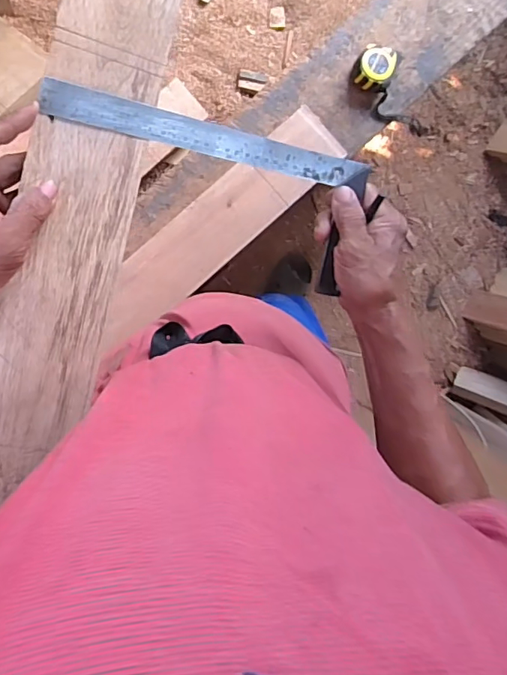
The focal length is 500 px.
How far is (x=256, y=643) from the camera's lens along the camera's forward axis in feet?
0.755

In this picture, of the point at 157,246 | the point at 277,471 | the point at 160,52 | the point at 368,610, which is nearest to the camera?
the point at 368,610

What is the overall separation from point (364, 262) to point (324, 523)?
0.741 feet

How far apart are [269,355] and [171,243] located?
35.1cm

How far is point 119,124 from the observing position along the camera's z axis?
368 millimetres

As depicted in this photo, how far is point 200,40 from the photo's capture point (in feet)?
2.993

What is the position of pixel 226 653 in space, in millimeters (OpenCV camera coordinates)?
(-13, 123, 227)

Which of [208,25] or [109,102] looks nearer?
[109,102]

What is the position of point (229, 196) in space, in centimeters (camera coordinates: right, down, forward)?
(-3.9, -22.5, 74.7)

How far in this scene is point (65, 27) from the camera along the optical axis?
0.330 metres

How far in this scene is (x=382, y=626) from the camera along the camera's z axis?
0.244 metres

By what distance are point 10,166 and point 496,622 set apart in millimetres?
415

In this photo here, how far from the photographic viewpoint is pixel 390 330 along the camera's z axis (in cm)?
46.0

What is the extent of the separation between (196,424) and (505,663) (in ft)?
0.675

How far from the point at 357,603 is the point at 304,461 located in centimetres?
10.4

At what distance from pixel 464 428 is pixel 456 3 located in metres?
0.992

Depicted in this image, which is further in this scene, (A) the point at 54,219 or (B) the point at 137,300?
(B) the point at 137,300

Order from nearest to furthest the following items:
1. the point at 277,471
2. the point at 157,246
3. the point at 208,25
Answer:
the point at 277,471
the point at 157,246
the point at 208,25

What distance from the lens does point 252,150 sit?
0.423 metres

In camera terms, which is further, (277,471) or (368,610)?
(277,471)

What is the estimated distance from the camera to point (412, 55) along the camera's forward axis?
2.628 ft

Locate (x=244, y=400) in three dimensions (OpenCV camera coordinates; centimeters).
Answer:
(-1.0, 4.3, 39.3)

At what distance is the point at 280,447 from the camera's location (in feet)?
1.161
